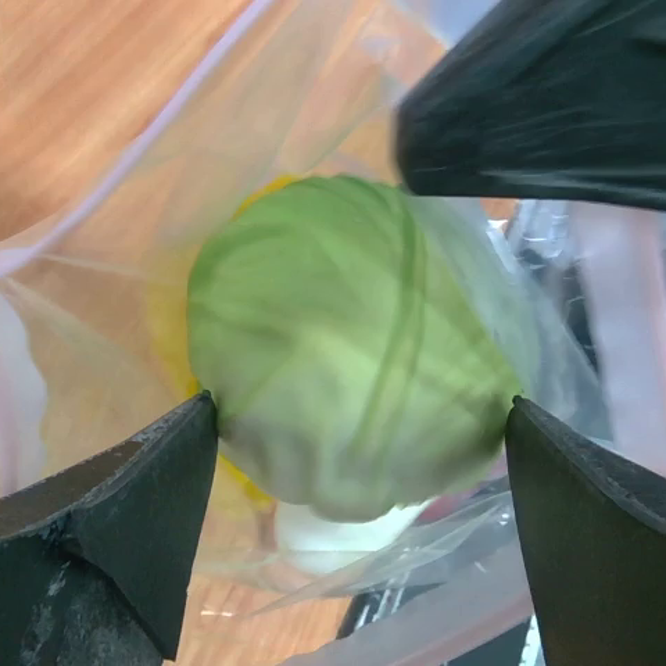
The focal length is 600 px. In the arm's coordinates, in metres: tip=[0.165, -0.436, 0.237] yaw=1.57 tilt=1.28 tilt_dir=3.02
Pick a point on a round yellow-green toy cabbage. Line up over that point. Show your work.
Round yellow-green toy cabbage: at (351, 368)
Spot straight below the gripper: (363, 408)
Gap right in the image ≈ -0.012 m
Gap up in the image ≈ 0.003 m
Image right, in the arm's axes = (cos(yaw), sin(yaw)) = (cos(1.57), sin(1.57)) = (0.001, 1.000)
Image up, in the arm's axes = (-sin(yaw), cos(yaw)) = (-1.000, 0.001)
Move = gap right × image right + gap up × image up = -0.012 × (0.001, 1.000) + 0.003 × (-1.000, 0.001) = (-0.003, -0.012) m
New position = tip + move = (0.165, -0.436) + (-0.003, -0.012) = (0.162, -0.448) m
Distance to move = √((-0.003)² + (-0.012)²) = 0.012 m
Lined up before moving (within 0.02 m)? 0.012 < 0.02, so yes
